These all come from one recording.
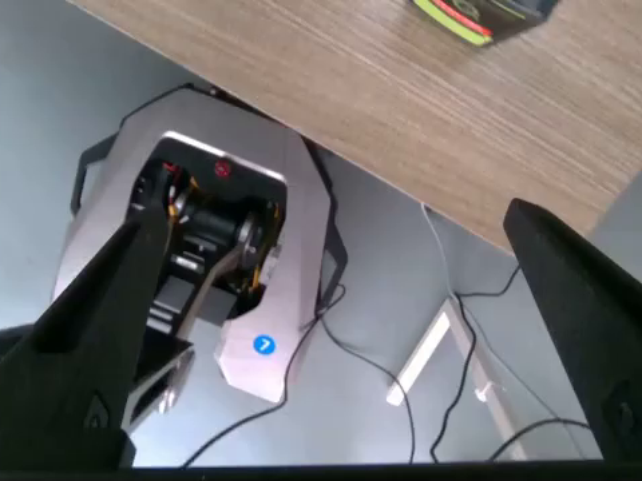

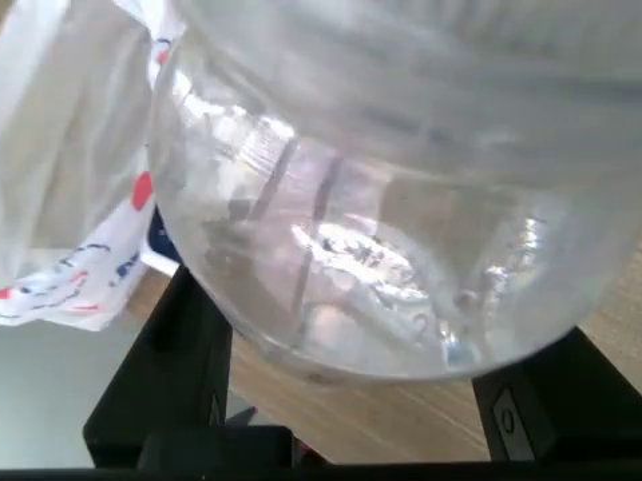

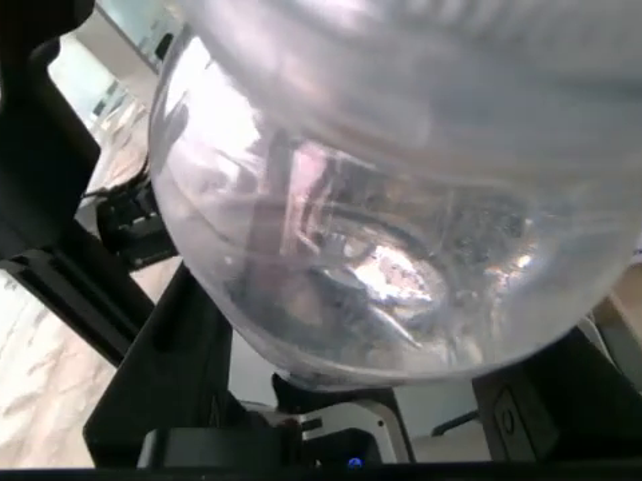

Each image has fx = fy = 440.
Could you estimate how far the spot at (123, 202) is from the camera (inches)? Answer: 22.9 inches.
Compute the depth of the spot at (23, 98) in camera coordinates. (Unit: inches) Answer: 7.0 inches.
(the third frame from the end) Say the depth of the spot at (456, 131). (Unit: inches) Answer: 12.6 inches.
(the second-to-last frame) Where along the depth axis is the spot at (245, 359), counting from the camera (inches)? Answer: 12.4 inches.
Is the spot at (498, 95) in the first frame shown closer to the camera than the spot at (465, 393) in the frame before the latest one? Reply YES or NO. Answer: NO.
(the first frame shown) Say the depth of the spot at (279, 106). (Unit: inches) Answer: 12.6 inches.
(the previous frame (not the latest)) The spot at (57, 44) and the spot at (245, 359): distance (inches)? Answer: 9.5 inches.
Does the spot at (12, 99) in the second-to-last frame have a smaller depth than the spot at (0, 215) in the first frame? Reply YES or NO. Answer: YES.
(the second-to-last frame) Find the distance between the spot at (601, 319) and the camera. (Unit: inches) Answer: 10.3 inches.
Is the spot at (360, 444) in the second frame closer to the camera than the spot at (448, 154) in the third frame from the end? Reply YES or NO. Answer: YES.
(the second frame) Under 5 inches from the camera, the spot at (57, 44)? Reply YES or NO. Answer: NO.
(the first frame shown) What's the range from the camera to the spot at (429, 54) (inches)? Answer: 12.1 inches.
